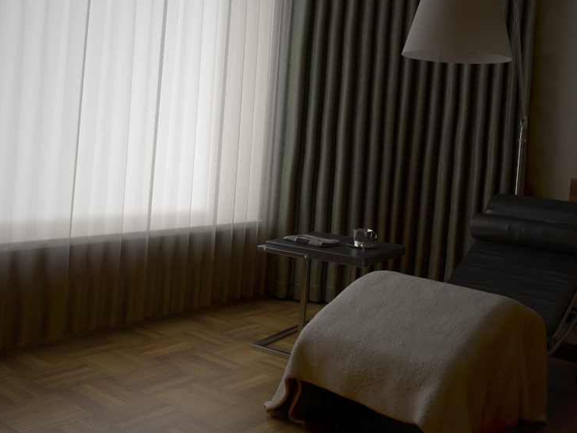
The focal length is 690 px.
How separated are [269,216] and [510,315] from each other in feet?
6.49

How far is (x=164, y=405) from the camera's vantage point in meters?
2.66

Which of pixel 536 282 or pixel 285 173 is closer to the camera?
pixel 536 282

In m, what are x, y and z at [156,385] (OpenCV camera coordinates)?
(-0.53, 0.67, 2.84)

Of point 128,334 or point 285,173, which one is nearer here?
point 128,334

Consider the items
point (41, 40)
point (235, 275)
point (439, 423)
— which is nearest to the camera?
point (439, 423)

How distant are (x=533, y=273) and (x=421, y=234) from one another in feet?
3.88

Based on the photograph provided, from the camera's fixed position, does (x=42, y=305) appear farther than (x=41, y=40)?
Yes

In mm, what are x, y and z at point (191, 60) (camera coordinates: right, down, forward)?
(-517, -826, 3585)

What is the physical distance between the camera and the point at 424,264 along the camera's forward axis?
14.7ft

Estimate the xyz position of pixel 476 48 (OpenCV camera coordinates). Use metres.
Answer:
(0.72, -0.64, 2.59)

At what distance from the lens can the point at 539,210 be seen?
3451mm

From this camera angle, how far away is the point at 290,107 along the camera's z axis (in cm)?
417

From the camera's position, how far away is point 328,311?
8.46 feet

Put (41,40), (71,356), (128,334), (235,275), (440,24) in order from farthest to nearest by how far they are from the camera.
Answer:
1. (235,275)
2. (128,334)
3. (71,356)
4. (41,40)
5. (440,24)

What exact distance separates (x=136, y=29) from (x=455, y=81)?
2021 mm

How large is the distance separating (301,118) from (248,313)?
3.91 ft

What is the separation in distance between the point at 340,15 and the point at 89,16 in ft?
5.22

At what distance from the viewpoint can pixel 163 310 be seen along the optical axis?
3.68 m

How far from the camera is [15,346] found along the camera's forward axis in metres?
3.15

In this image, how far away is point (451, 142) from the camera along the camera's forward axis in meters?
4.35

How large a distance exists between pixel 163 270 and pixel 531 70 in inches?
100

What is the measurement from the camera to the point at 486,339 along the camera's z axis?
7.63ft
